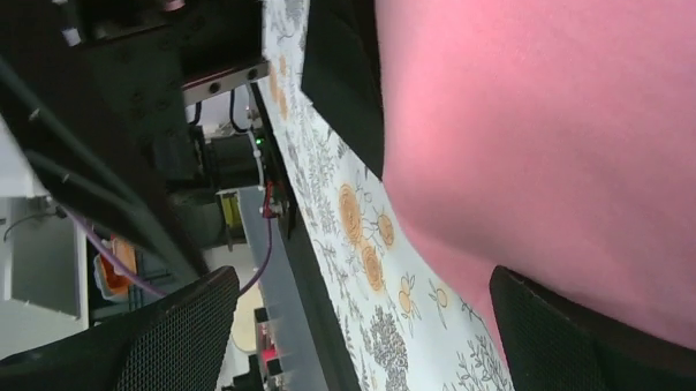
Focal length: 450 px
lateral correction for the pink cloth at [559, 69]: right
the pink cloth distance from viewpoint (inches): 3.8
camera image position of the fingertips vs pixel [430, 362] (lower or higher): higher
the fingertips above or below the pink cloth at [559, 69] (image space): below
